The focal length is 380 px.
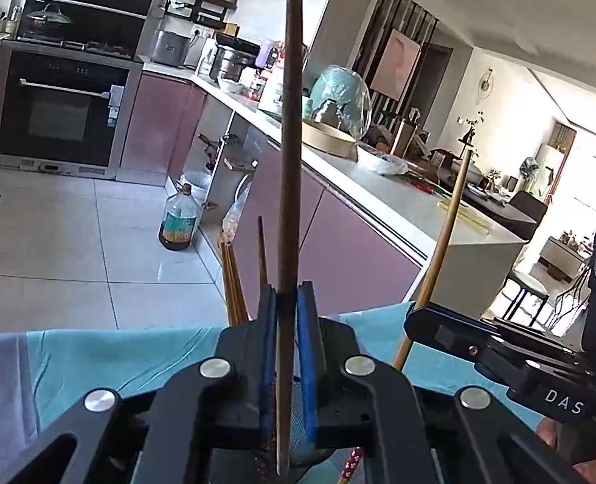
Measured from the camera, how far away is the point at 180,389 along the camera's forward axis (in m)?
0.07

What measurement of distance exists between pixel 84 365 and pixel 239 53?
193.0cm

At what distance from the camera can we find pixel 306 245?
114.7cm

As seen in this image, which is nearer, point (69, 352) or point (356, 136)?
point (69, 352)

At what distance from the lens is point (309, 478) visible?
0.976 ft

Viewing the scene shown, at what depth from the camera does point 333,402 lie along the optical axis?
0.07 meters

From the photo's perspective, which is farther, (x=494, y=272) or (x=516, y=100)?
(x=516, y=100)

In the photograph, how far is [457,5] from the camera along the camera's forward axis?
304.6cm

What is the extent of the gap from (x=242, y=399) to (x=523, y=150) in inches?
247.87

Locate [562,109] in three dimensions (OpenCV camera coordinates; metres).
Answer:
(4.212, -1.927, 4.548)

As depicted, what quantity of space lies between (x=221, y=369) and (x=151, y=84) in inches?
89.02

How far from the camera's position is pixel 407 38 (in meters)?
3.35

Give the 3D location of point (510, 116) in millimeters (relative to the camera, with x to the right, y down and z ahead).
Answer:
(3180, -1760, 4676)

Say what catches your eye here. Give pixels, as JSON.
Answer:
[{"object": "dark brown chopstick", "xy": [290, 123]}, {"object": "dark mesh holder", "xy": [263, 481]}]

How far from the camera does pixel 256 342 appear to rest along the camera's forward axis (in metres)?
0.09

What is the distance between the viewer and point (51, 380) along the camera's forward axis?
0.27 meters

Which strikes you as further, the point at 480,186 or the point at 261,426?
the point at 480,186

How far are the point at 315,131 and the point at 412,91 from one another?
3.31 metres
